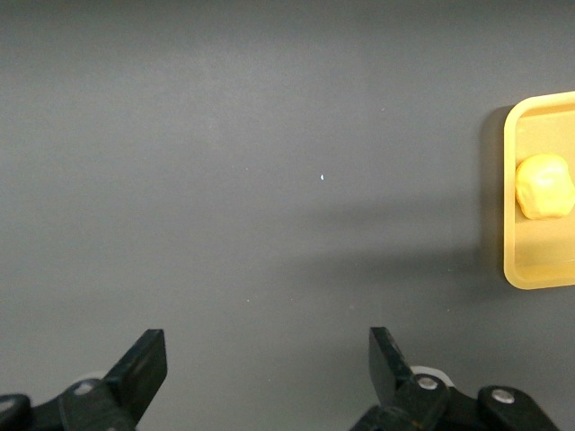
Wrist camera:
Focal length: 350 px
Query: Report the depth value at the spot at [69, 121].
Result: 19 inches
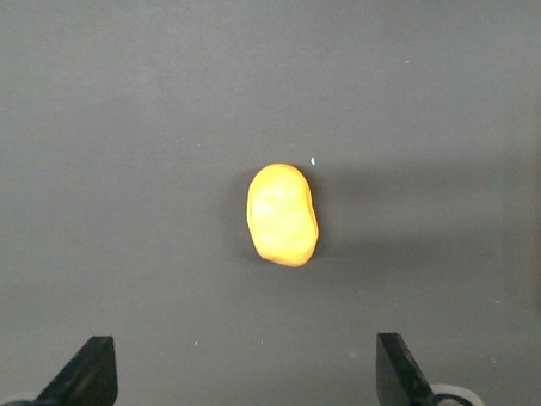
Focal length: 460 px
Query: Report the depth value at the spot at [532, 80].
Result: 16 inches
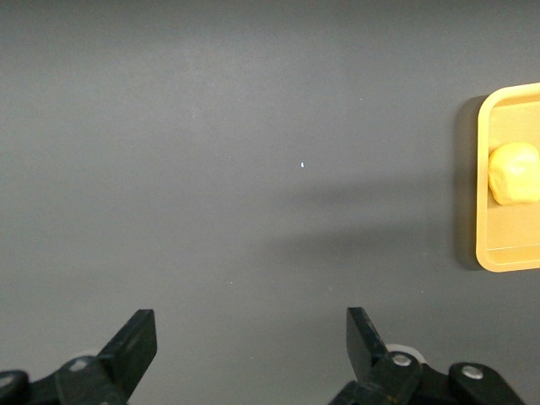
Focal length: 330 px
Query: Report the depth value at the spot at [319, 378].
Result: 22 inches
